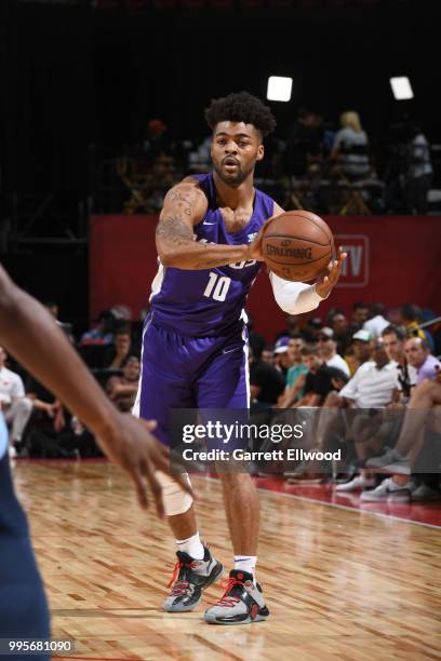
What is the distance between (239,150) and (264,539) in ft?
9.72

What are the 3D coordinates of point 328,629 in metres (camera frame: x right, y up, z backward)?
(0.41, -1.15, -4.25)

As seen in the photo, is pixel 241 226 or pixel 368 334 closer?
pixel 241 226

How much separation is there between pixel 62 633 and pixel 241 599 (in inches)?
29.4

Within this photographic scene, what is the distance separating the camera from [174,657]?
3.83 m

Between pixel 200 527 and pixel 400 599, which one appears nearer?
pixel 400 599

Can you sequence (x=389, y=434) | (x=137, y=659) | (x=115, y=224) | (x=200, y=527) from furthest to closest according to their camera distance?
1. (x=115, y=224)
2. (x=389, y=434)
3. (x=200, y=527)
4. (x=137, y=659)

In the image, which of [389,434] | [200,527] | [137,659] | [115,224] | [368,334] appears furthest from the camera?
[115,224]

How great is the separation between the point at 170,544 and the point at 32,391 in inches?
274

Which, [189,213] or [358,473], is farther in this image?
[358,473]

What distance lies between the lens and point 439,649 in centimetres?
394

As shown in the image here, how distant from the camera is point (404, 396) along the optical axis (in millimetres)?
9359

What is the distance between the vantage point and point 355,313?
42.7 feet

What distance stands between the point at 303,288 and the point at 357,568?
176 centimetres

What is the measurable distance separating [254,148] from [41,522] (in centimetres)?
371

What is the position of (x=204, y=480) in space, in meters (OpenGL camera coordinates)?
(-0.16, -1.50, -11.12)

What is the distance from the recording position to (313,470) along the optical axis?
998 cm

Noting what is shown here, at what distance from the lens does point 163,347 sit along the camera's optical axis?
4828 mm

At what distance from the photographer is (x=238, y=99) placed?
15.6 feet

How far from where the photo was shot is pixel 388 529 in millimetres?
7301

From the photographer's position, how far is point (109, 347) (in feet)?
43.0

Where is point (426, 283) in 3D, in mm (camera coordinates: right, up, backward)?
(2748, 627, -14758)

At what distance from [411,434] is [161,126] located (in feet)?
27.8
